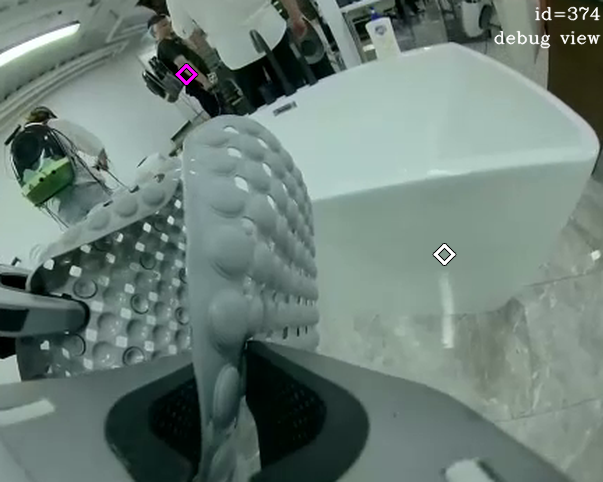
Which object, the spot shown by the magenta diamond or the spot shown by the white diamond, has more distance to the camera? The spot shown by the magenta diamond is the farther one.
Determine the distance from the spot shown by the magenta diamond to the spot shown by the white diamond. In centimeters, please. approx 219 cm
